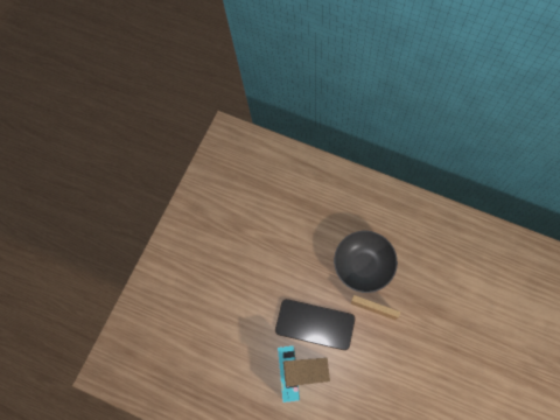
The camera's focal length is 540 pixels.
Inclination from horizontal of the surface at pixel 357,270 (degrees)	1°
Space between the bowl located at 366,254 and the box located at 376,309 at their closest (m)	0.01 meters
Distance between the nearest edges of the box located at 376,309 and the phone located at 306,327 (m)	0.02 meters
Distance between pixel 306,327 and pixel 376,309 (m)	0.15 meters
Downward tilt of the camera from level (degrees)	72°
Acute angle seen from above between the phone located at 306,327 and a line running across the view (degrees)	14°
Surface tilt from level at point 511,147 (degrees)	90°
